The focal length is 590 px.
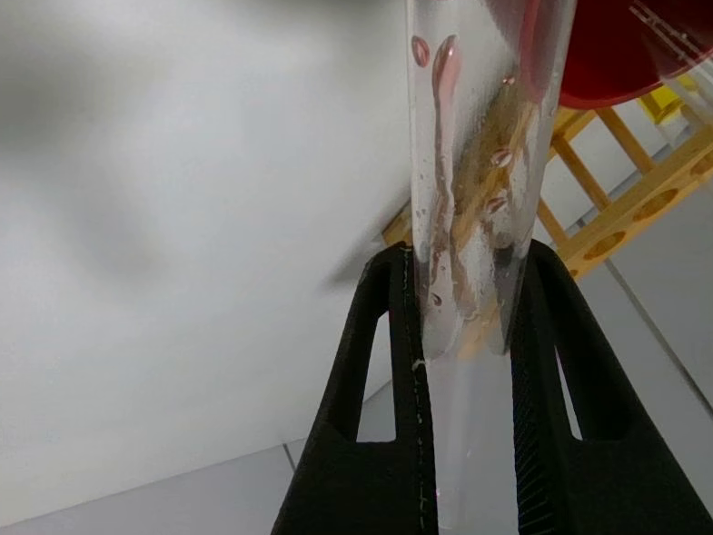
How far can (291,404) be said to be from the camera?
0.59 metres

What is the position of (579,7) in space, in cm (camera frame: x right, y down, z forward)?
(5.9, -6.9, 15.3)

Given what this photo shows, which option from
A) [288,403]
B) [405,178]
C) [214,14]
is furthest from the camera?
[288,403]

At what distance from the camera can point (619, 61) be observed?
14.8cm

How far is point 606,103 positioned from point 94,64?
0.484 feet

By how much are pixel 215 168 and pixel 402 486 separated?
190 mm

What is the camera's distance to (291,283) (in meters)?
0.37

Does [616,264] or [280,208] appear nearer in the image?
[280,208]

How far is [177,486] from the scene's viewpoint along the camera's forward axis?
614 millimetres

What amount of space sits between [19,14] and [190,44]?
0.152 feet

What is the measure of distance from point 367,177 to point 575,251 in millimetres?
108

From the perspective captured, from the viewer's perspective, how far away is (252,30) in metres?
0.20

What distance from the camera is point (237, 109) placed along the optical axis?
0.740ft

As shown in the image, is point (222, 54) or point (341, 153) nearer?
point (222, 54)

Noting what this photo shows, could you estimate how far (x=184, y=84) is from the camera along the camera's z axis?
20.6 cm

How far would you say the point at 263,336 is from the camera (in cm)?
41.8

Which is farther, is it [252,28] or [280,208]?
[280,208]

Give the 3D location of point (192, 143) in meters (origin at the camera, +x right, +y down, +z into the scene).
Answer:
(-0.061, -0.047, 0.230)

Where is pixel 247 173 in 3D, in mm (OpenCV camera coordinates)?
(-46, -40, 259)

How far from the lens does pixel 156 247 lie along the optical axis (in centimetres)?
27.8

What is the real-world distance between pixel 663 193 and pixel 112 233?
9.25 inches

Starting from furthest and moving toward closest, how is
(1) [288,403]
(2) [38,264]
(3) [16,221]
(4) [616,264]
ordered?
(1) [288,403], (4) [616,264], (2) [38,264], (3) [16,221]

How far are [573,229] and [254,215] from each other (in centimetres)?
30.6
